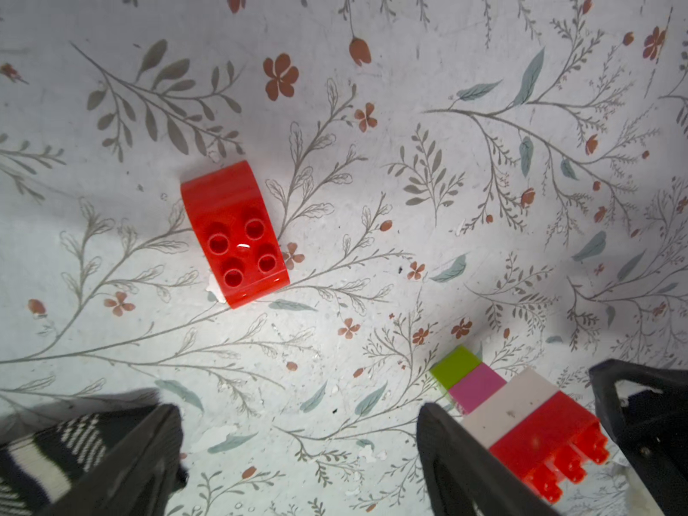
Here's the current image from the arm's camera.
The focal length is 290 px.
**Question:** Need depth of point (446, 337) from the camera. Write numbers in words.
**Answer:** Two hundred five millimetres.

**Question:** depth of point (57, 273)
Write numbers in words.
**Answer:** One hundred seven millimetres.

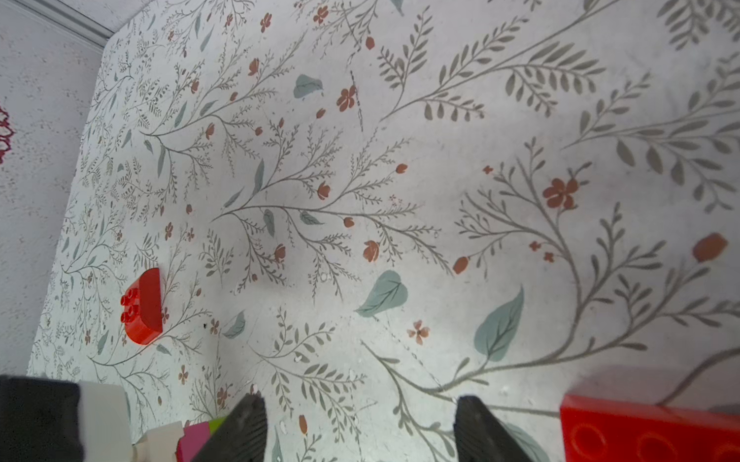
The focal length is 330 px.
**Question:** Need depth of point (497, 301) from the camera. Write numbers in words.
**Answer:** One hundred fifty millimetres.

**Question:** depth of point (682, 156)
Write numbers in words.
**Answer:** One hundred twenty-four millimetres.

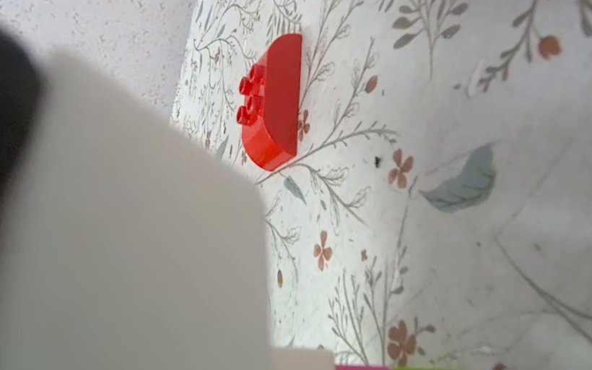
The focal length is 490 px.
**Question:** Need depth of point (388, 290) from the camera. Write numbers in words.
**Answer:** One hundred fifty-eight millimetres.

**Question:** depth of point (216, 87)
Write numbers in words.
**Answer:** Four hundred twenty millimetres.

